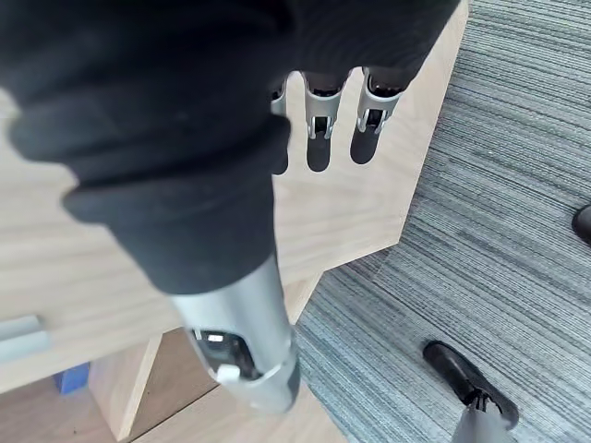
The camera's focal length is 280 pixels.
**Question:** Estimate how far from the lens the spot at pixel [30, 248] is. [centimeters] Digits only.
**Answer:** 16.0

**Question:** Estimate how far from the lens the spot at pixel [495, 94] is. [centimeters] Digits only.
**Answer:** 49.7

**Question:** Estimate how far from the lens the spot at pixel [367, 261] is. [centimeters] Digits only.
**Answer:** 65.9

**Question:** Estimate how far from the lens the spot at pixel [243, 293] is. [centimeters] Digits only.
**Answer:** 6.6

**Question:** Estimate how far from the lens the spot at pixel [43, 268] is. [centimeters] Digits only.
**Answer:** 16.5

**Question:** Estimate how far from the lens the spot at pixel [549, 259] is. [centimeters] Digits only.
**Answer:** 47.0

